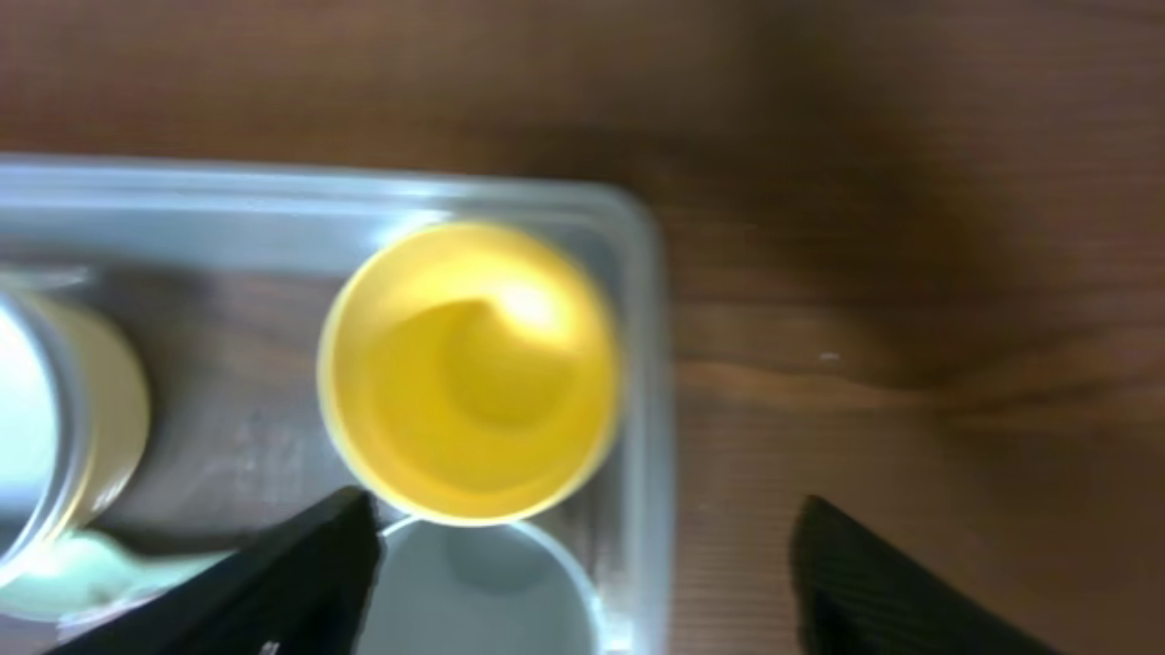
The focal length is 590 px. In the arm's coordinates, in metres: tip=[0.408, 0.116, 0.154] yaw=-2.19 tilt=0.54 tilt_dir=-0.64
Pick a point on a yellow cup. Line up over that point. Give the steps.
Yellow cup: at (506, 448)
Spot straight below the gripper: (574, 481)
Error right in the picture ≈ -0.019 m
Error up in the picture ≈ 0.007 m
Picture right, in the arm's axes = (cos(yaw), sin(yaw)) = (cos(-2.19), sin(-2.19)) = (-0.580, -0.814)
Picture up, in the arm's axes = (-sin(yaw), cos(yaw)) = (0.814, -0.580)
Move = error right * picture right + error up * picture up = -0.019 * (-0.580, -0.814) + 0.007 * (0.814, -0.580) = (0.017, 0.011) m
New position = tip + move = (0.408, 0.116) + (0.017, 0.011) = (0.425, 0.127) m
Distance to move = sqrt(0.017^2 + 0.011^2) = 0.02025 m
Lined up before moving (within 0.02 m)? 0.02025 >= 0.02, so no
